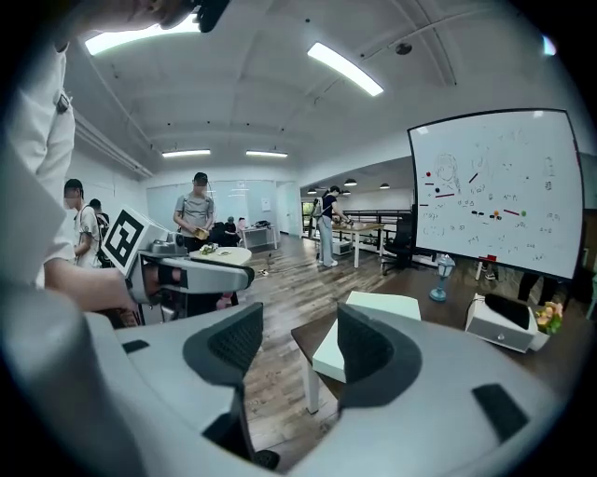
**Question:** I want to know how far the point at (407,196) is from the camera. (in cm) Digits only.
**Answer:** 332.2

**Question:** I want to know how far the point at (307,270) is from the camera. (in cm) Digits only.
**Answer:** 263.9

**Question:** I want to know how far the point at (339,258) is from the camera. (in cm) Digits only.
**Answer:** 308.6

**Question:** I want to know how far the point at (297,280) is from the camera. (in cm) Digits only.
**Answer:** 227.9

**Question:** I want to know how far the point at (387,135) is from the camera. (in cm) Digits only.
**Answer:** 235.5

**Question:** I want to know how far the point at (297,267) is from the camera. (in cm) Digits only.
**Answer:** 281.2

